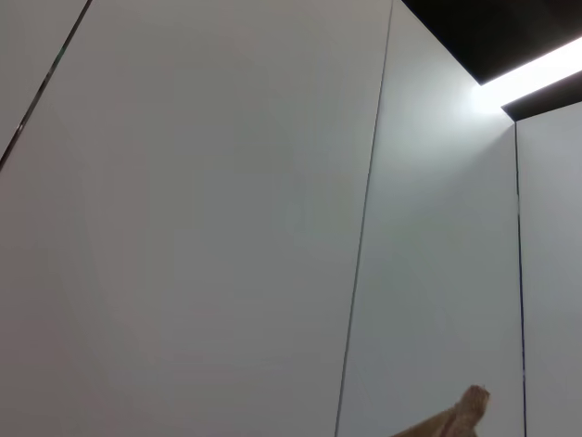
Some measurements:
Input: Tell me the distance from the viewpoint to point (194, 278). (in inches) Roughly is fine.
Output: 20 inches
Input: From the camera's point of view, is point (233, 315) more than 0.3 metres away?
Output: Yes
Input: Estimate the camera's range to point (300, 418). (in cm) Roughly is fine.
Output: 55 centimetres
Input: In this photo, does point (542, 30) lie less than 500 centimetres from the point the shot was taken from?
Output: Yes
